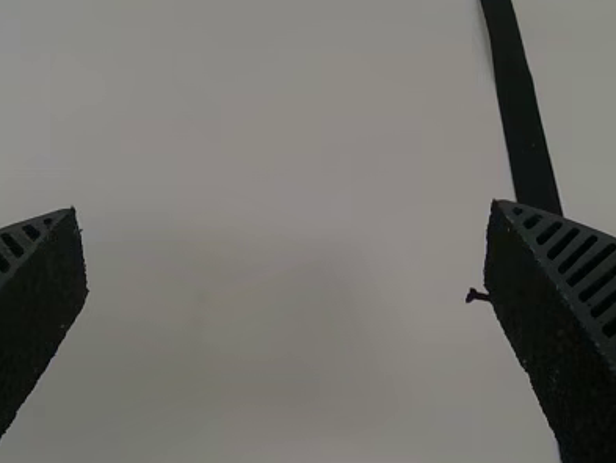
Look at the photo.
deeper object, point (68, 52) vs point (547, 162)	point (68, 52)
deeper object, point (450, 347) vs the black strip seen at (516, 88)	the black strip seen at (516, 88)
deeper object, point (398, 259) vs point (19, 52)	point (19, 52)
